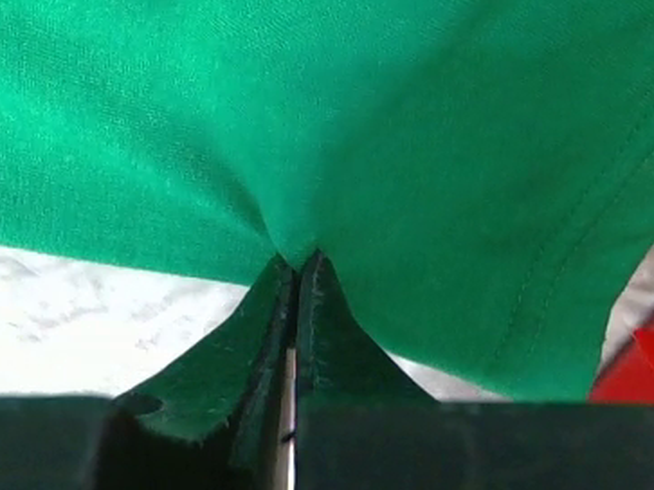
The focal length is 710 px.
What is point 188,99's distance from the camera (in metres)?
0.13

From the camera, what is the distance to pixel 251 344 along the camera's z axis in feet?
0.32

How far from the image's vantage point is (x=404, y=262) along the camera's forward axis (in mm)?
154

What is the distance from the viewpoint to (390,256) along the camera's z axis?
0.501 ft

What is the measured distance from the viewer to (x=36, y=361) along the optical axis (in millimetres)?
163

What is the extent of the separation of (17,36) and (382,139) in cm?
6.8

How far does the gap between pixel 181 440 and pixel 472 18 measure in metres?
0.10

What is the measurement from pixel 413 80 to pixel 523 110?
0.90 inches

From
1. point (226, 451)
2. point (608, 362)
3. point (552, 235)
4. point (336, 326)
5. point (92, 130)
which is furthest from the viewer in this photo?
point (608, 362)

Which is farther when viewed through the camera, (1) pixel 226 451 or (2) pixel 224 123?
(2) pixel 224 123

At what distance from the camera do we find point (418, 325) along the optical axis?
16.5cm

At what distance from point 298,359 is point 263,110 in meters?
0.05

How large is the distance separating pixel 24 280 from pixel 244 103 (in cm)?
6.1

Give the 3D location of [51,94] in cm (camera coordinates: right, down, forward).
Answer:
(-4.9, -2.7, 12.5)

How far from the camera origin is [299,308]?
0.12 metres

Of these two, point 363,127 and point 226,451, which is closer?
point 226,451

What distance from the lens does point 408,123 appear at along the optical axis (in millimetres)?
135

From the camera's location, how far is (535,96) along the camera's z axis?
133 mm

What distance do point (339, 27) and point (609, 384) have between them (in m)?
0.12

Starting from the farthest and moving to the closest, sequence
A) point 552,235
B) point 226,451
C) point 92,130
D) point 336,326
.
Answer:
1. point 552,235
2. point 92,130
3. point 336,326
4. point 226,451

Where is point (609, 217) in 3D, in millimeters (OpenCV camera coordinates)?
(60, -6, 150)

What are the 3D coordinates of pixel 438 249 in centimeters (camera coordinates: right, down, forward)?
(2.4, 0.1, 15.3)

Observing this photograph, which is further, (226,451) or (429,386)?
(429,386)
